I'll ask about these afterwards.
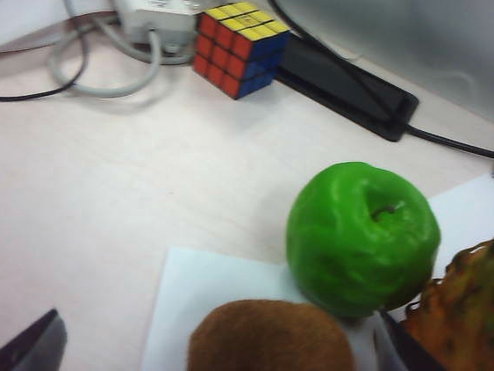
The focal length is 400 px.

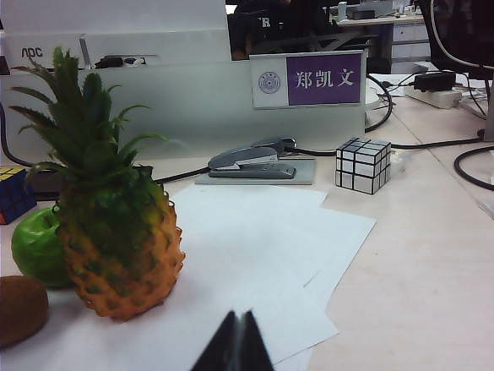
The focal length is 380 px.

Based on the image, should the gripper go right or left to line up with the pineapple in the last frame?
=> Left.
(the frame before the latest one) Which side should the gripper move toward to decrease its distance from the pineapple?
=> Right.
